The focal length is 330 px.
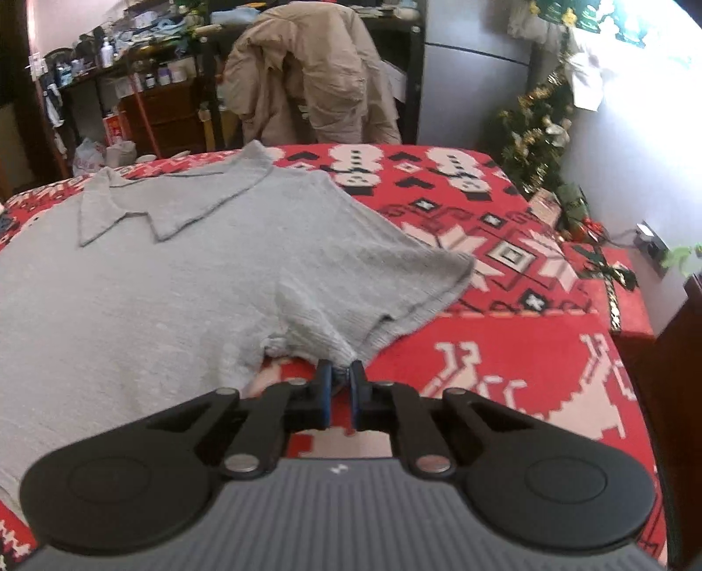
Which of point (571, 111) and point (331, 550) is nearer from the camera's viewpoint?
point (331, 550)

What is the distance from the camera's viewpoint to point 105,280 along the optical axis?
0.222 meters

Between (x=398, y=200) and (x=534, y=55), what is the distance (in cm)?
142.1

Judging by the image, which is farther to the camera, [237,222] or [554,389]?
[237,222]

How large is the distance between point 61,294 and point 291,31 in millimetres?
897

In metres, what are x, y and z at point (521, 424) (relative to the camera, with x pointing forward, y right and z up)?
(0.065, 0.045, -0.033)

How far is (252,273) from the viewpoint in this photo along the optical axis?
8.79 inches

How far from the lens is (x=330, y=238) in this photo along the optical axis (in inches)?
9.78

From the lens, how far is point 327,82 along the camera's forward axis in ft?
2.507

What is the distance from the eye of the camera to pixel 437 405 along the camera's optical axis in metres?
0.087

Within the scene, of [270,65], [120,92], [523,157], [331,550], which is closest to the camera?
[331,550]

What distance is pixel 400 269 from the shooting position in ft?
0.731

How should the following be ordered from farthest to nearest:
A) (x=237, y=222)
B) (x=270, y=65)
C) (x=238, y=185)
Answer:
(x=270, y=65) → (x=238, y=185) → (x=237, y=222)

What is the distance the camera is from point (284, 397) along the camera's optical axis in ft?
0.286

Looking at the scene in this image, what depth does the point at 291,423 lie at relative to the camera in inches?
3.41

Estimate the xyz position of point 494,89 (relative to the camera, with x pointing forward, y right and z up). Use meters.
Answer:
(1.127, 0.698, 0.893)

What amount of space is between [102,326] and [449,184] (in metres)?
0.353

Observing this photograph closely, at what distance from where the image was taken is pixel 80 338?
18.1 cm

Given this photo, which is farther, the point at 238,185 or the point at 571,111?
the point at 571,111

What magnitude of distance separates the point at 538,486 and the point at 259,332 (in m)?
0.166

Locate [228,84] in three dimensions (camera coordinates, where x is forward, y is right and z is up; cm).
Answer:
(86.5, -35.8, 66.8)

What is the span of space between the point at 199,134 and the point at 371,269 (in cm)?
168.5

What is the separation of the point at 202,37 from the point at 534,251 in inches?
60.59
